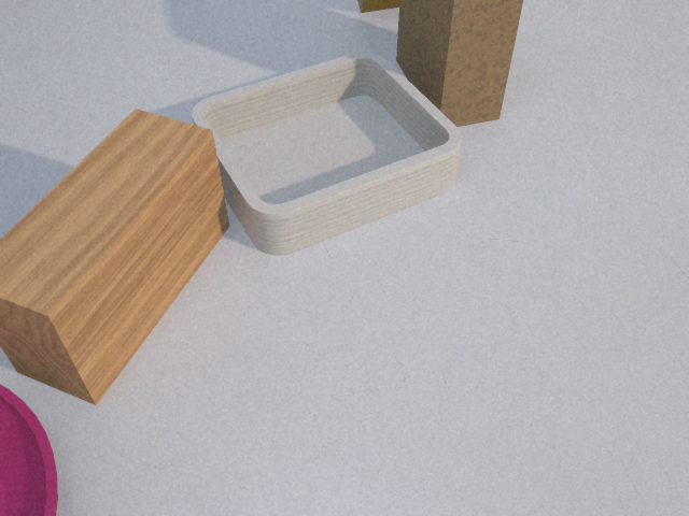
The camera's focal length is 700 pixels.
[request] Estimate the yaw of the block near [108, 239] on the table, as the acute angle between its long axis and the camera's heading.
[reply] 23°.
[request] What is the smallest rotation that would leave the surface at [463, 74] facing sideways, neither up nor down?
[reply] 0°.
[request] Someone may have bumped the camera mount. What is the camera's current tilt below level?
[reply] 48°.
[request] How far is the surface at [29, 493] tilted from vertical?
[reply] 68°.
